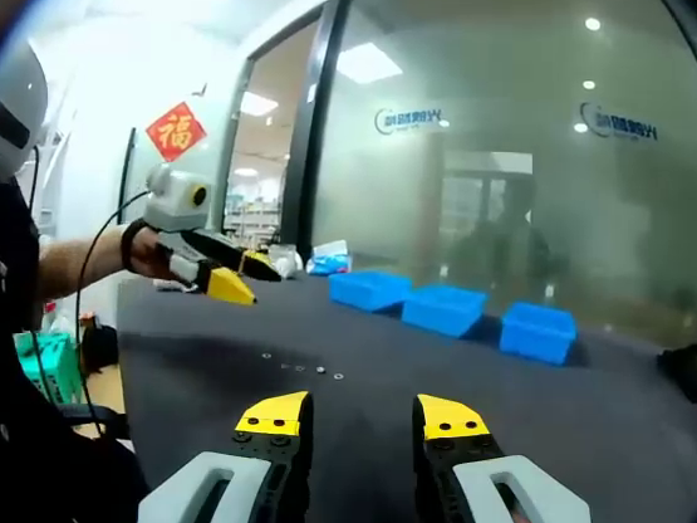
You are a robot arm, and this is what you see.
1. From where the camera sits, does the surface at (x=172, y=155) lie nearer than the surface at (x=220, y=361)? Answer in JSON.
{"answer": false}
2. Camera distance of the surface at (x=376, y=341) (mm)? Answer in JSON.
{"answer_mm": 365}
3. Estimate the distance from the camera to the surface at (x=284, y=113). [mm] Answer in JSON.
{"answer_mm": 1288}
